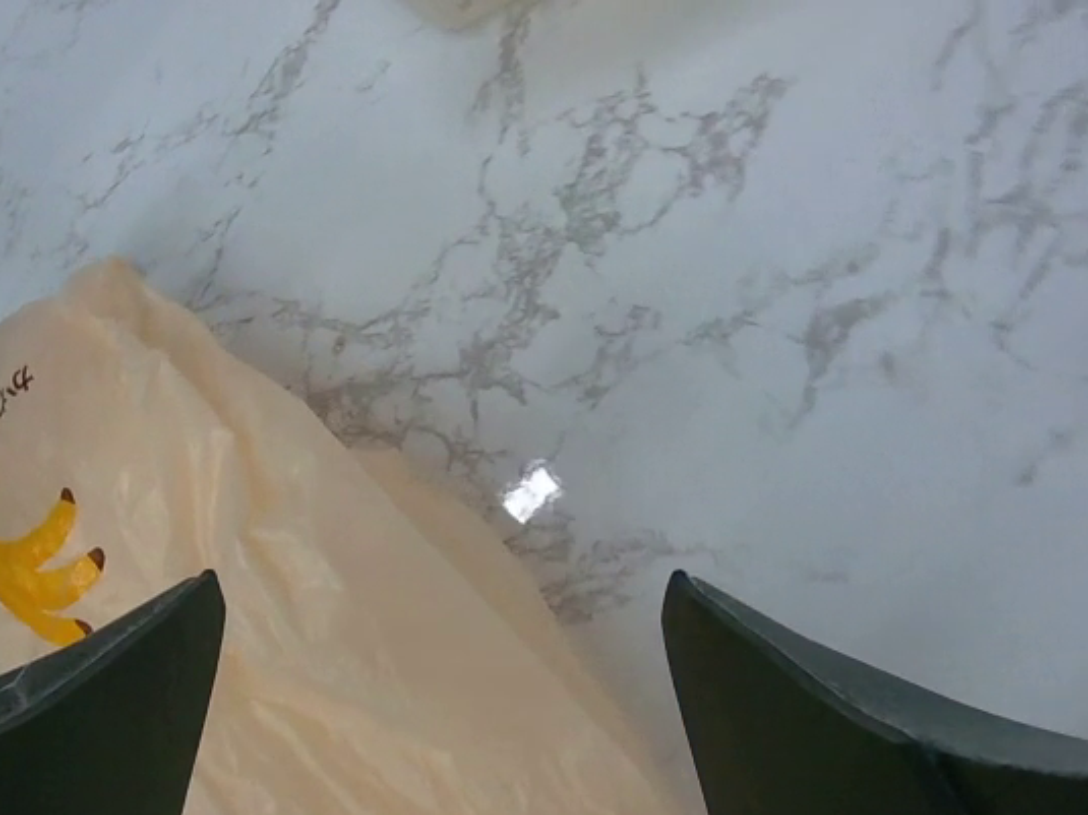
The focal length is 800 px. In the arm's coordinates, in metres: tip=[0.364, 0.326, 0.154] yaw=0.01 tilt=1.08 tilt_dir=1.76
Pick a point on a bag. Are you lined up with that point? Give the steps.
Bag: at (424, 797)
Spot straight below the gripper: (569, 619)
Gap right in the image ≈ -0.031 m
Gap up in the image ≈ -0.051 m
Image right, in the arm's axes = (cos(yaw), sin(yaw)) = (cos(0.01), sin(0.01)) = (1.000, 0.010)
Image up, in the arm's axes = (-sin(yaw), cos(yaw)) = (-0.010, 1.000)
Move = gap right × image right + gap up × image up = -0.031 × (1.000, 0.010) + (-0.051) × (-0.010, 1.000) = (-0.030, -0.051) m
Target = tip + move = (0.364, 0.326) + (-0.030, -0.051) = (0.334, 0.275) m
Length of the move = √((-0.030)² + (-0.051)²) = 0.059 m
Lined up (within 0.02 m)? 0.059 ≥ 0.02, so no
